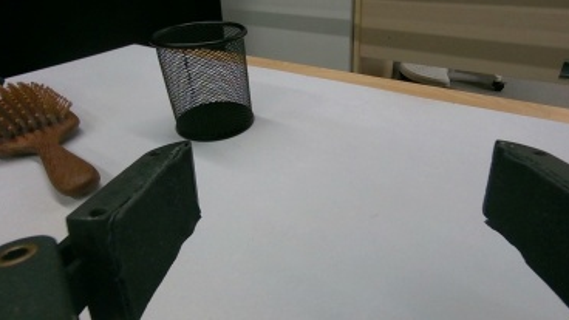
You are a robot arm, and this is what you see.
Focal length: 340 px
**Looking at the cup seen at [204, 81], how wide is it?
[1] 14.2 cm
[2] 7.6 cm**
2

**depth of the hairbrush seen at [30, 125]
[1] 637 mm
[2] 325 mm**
2

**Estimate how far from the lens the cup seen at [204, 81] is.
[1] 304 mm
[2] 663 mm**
1

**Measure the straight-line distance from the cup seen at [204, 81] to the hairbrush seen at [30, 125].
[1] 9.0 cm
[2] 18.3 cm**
2

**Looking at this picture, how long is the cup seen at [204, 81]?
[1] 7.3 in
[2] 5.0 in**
2

